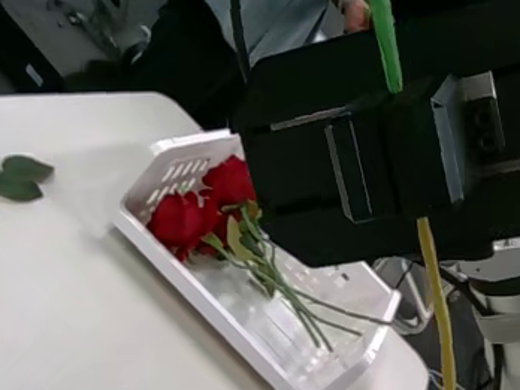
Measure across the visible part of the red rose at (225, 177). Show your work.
Physical span ≈ 5.8 cm
Edges: (221, 163), (235, 204)
Apparent span = √((235 − 221)² + (204 − 163)²) = 43 px
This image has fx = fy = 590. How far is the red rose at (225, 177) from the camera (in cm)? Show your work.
Depth = focal length × physical span / apparent span = 590 × 5.8 / 43 = 79.6 cm
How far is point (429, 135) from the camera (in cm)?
12.7
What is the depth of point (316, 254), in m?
0.180
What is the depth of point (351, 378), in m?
0.696
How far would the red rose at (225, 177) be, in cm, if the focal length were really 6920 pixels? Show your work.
Depth = focal length × physical span / apparent span = 6920 × 5.8 / 43 = 933.4 cm
